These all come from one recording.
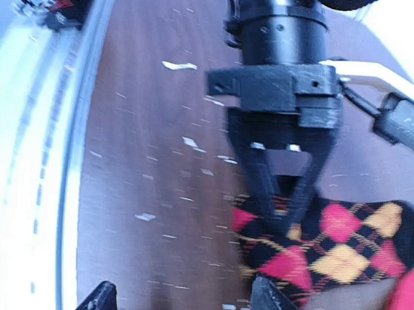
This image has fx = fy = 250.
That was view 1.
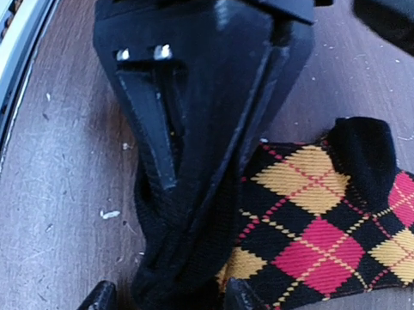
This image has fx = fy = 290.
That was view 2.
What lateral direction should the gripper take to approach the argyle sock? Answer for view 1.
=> right
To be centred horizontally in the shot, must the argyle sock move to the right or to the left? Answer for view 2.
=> left
